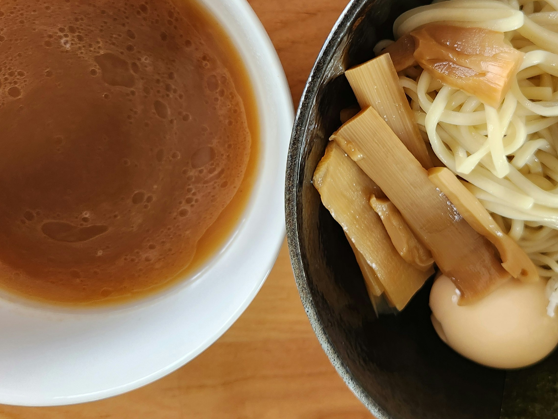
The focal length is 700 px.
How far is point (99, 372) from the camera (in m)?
0.247
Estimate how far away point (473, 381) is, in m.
0.272
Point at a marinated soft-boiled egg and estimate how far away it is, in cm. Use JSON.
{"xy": [498, 323], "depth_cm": 25.5}
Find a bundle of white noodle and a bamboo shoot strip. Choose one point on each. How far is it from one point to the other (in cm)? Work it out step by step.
Bundle of white noodle: at (529, 126), depth: about 25.1 cm
Bamboo shoot strip: at (421, 205), depth: about 24.6 cm
Offset across the image: about 4.8 cm
Depth offset = 25.1 - 24.6 = 0.5 cm
Straight-line distance = sqrt(offset across the image^2 + depth offset^2) = sqrt(4.8^2 + 0.5^2) = 4.8 cm
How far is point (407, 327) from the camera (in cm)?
27.1
